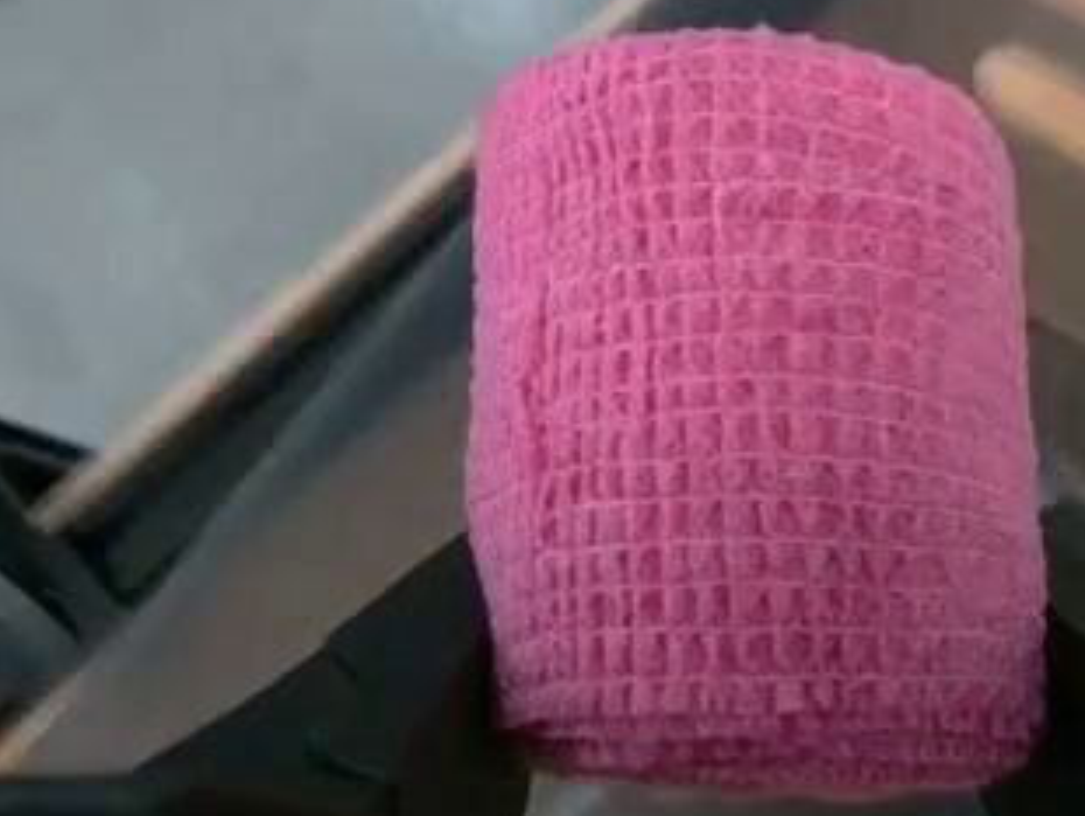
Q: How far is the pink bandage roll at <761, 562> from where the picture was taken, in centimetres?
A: I'd say 8 centimetres.
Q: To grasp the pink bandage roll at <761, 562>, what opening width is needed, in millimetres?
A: About 43 millimetres, judging by the image.
